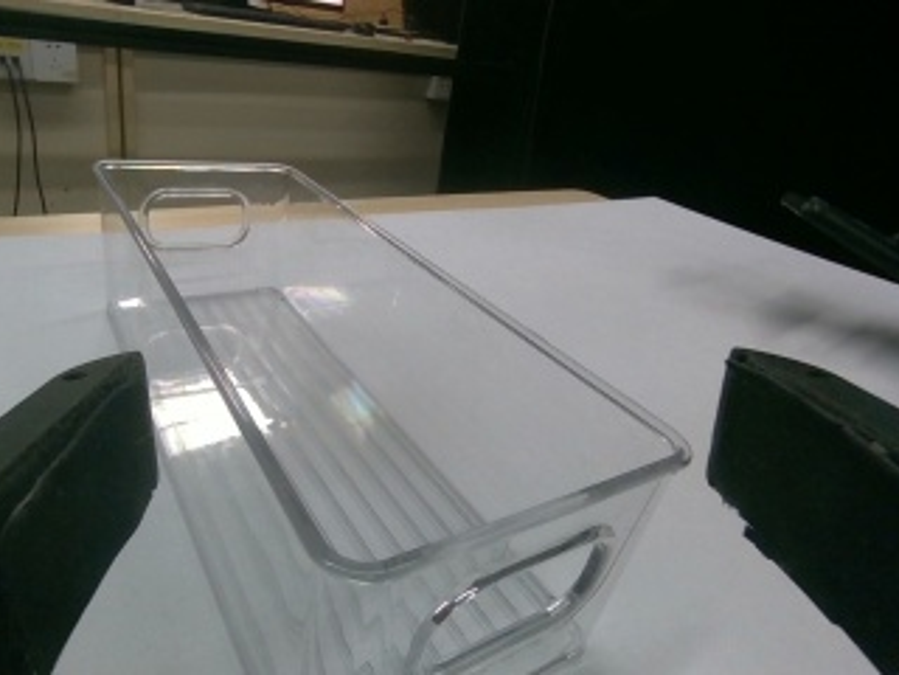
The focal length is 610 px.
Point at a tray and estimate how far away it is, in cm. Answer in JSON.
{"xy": [414, 471], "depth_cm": 23.6}
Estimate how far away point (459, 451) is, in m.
0.225
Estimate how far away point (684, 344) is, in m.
0.378
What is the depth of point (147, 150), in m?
1.488
